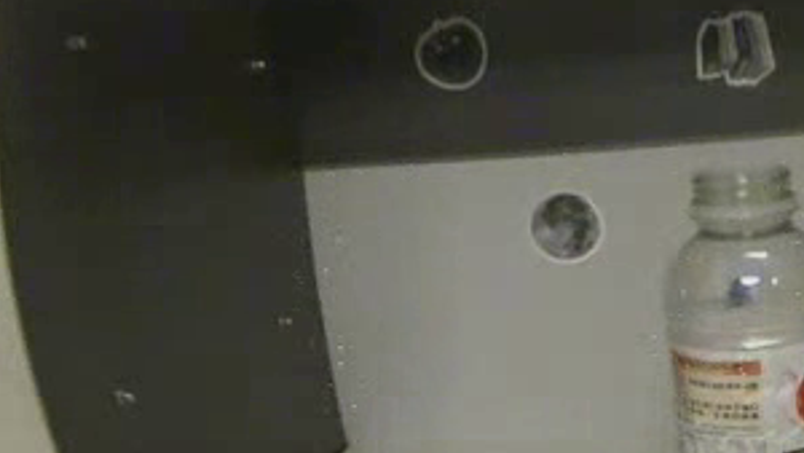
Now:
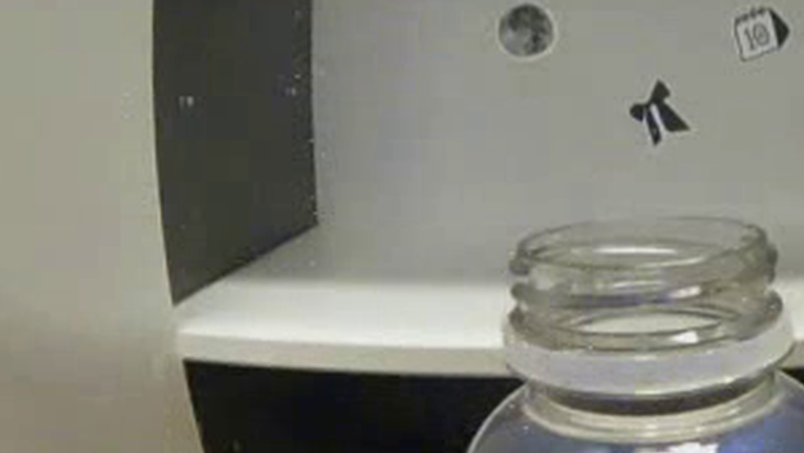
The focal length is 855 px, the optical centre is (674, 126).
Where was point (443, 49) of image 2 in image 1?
[464, 254]
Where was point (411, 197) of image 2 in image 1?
[447, 425]
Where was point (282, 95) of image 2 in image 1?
[271, 327]
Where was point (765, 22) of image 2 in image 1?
out of view
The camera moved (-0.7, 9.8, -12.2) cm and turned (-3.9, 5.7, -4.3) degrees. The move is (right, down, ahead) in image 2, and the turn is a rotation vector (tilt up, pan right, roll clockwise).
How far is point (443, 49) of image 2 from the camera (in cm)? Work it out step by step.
In image 1: (464, 254)
Lens distortion: too large to triangulate
Depth by eye ≈ 56.6 cm
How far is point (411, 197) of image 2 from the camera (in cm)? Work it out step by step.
In image 1: (447, 425)
Lens distortion: too large to triangulate
Depth by eye ≈ 57.5 cm
